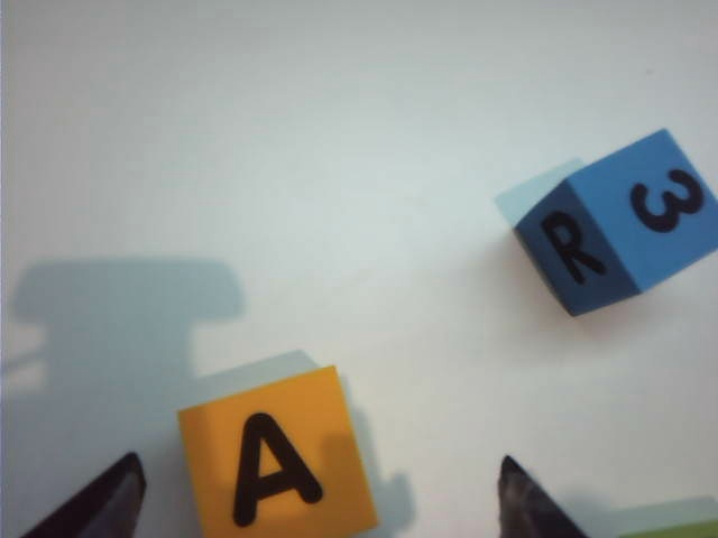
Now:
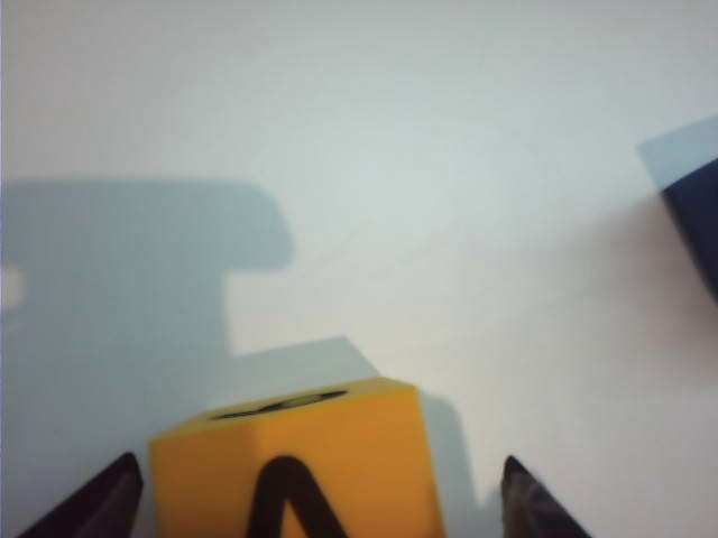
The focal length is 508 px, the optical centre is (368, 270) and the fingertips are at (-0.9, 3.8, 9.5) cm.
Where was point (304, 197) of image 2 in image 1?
[261, 257]
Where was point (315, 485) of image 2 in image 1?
[278, 428]
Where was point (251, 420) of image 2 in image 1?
[238, 395]
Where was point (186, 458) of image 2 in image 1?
[200, 419]
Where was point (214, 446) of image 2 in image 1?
[216, 411]
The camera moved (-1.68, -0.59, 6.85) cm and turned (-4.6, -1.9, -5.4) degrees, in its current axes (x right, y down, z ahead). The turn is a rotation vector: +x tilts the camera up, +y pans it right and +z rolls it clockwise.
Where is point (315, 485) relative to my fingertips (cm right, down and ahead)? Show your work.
Same point in image 1: (278, 428)
Lens distortion: small
Corrected for the turn = (278, 428) rotated by (4.6, 1.9, 5.4) degrees = (285, 376)
Disparity in y = 376 − 485 = -109 px
Pixels from centre = 376 − 270 = 106 px
Depth = (focal length × move down − pixels from centre × move ahead) ÷ disparity = (508 × (-0.59) − 106 × 6.85) ÷ (-109) = (-299.72 − 726.1) ÷ (-109) = -1025.82 ÷ (-109) = 9.4 cm
Right of the camera = (x − centre x) × depth ÷ focal length = (315 − 368) × 9.4 ÷ 508 = -1.0 cm
Down from the camera = (y − centre y) × depth ÷ focal length = (485 − 270) × 9.4 ÷ 508 = 4.0 cm
From the fingertips = (right, down, depth) − fingertips = (-1.0, 4.0, 9.4) − (-0.9, 3.8, 9.5) = (-0.1, 0.2, -0.1) cm
Would the fingertips close on that exact spot? yes
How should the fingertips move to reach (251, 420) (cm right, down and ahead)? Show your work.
Same point in image 1: (238, 395)
Lens distortion: small
Corrected for the turn = (238, 395) rotated by (4.6, 1.9, 5.4) degrees = (249, 340)
Disparity in y = 340 − 420 = -80 px
Pixels from centre = 340 − 270 = 70 px
Depth = (focal length × move down − pixels from centre × move ahead) ÷ disparity = (508 × (-0.59) − 70 × 6.85) ÷ (-80) = (-299.72 − 479.5) ÷ (-80) = -779.22 ÷ (-80) = 9.7 cm
Right of the camera = (x − centre x) × depth ÷ focal length = (251 − 368) × 9.7 ÷ 508 = -2.2 cm
Down from the camera = (y − centre y) × depth ÷ focal length = (420 − 270) × 9.7 ÷ 508 = 2.9 cm
From the fingertips = (right, down, depth) − fingertips = (-2.2, 2.9, 9.7) − (-0.9, 3.8, 9.5) = (-1.3, -0.9, 0.2) cm
Would the fingertips close on that exact spot? maybe
